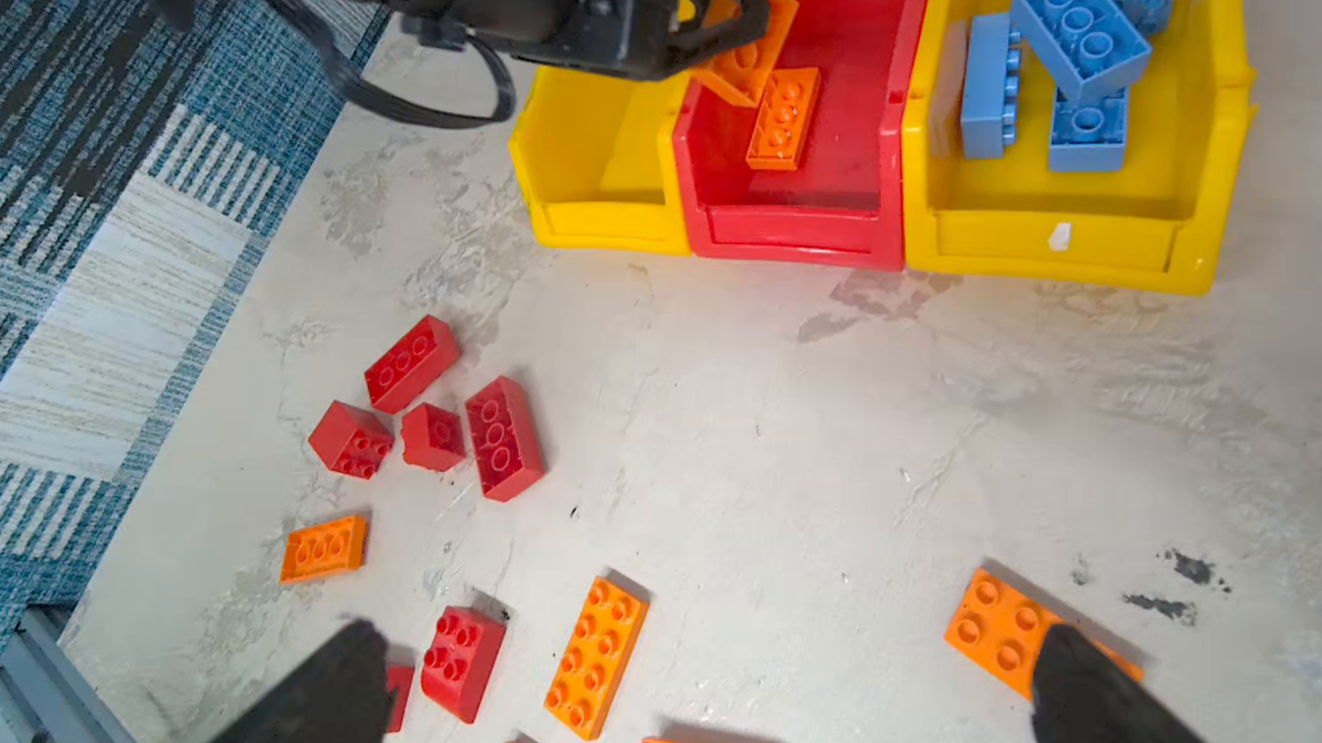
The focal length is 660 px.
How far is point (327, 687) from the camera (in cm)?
8.1
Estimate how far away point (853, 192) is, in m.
0.378
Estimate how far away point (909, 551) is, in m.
0.299
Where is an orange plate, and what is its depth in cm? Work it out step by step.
Position in the image: (995, 626)
Edges: (982, 667), (1028, 598)
Apparent size = √((1028 − 982)² + (667 − 598)²) = 83 px
True size ≈ 3.1 cm
Depth = focal length × true size ÷ apparent size = 660 × 3.1 ÷ 83 = 24.7 cm
